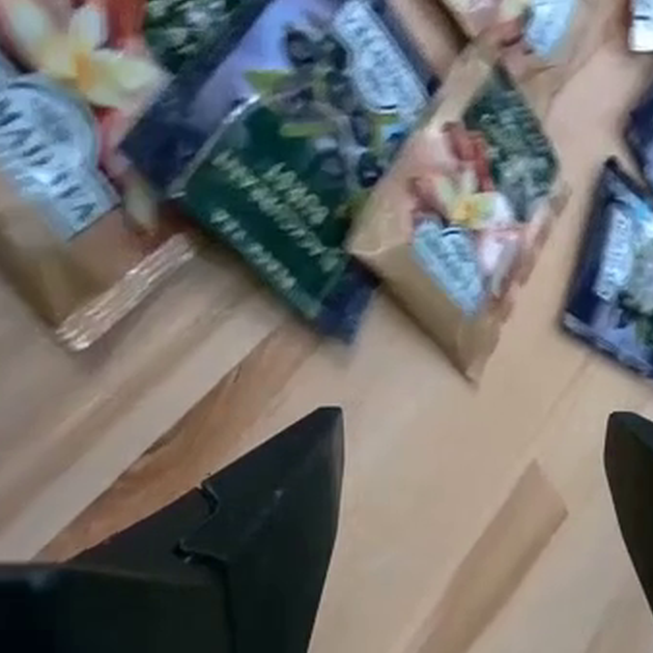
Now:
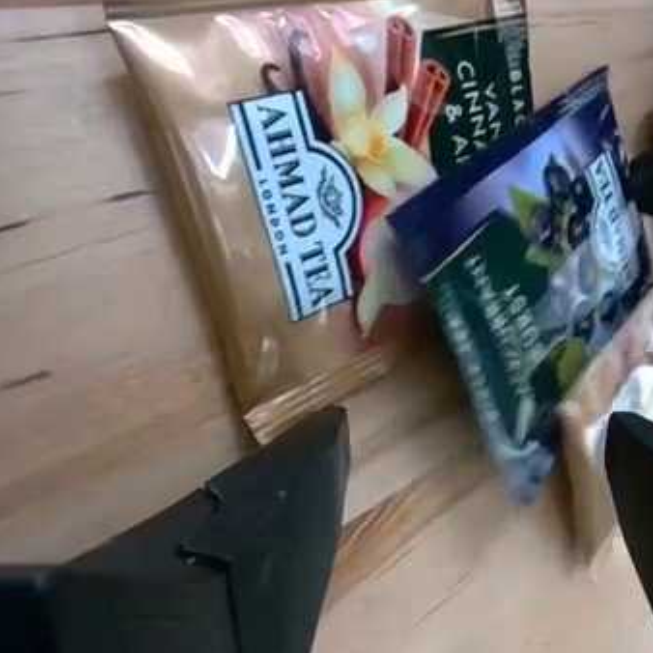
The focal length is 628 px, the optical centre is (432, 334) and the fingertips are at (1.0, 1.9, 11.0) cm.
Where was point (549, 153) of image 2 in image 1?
[283, 23]
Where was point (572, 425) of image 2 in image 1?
[381, 262]
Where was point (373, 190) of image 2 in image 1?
[98, 104]
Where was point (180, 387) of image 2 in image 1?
out of view
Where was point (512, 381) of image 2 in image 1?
[303, 247]
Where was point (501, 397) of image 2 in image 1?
[294, 263]
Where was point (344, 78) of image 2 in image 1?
[20, 8]
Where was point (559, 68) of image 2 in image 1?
out of view
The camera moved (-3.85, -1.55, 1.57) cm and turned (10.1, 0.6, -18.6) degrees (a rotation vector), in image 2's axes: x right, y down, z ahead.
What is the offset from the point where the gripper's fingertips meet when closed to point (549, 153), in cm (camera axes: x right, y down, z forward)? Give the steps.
In image 1: (283, 23)
Lens distortion: small
With the camera's turn undone = (283, 23) rotated by (-10.1, -0.6, 18.6) degrees = (370, 120)
Shift in x = 370 − 549 = -179 px
Pixels from centre = 370 − 432 = -62 px
Depth = (focal length × move right − pixels from centre × move ahead) / shift = (628 × (-3.85) − (-62) × 1.57) / (-179) = (-2417.8 − (-97.34)) / (-179) = -2320.46 / (-179) = 13.0 cm
Right of the camera = (x − centre x) × depth / focal length = (549 − 432) × 13.0 / 628 = 2.4 cm
Down from the camera = (y − centre y) × depth / focal length = (153 − 334) × 13.0 / 628 = -3.7 cm
From the fingertips = (right, down, depth) − fingertips = (2.4, -3.7, 13.0) − (1.0, 1.9, 11.0) = (1.4, -5.6, 2.0) cm
Would closing now pinch that exact spot? no
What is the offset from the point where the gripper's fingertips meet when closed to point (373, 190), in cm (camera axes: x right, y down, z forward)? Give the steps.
In image 1: (98, 104)
Lens distortion: small
With the camera's turn undone = (98, 104) rotated by (-10.1, -0.6, 18.6) degrees = (179, 132)
Shift in x = 179 − 373 = -194 px
Pixels from centre = 179 − 432 = -253 px
Depth = (focal length × move right − pixels from centre × move ahead) / shift = (628 × (-3.85) − (-253) × 1.57) / (-194) = (-2417.8 − (-397.21)) / (-194) = -2020.59 / (-194) = 10.4 cm
Right of the camera = (x − centre x) × depth / focal length = (373 − 432) × 10.4 / 628 = -1.0 cm
Down from the camera = (y − centre y) × depth / focal length = (190 − 334) × 10.4 / 628 = -2.4 cm
From the fingertips = (right, down, depth) − fingertips = (-1.0, -2.4, 10.4) − (1.0, 1.9, 11.0) = (-2.0, -4.3, -0.6) cm
Would closing now pinch that exact spot? no
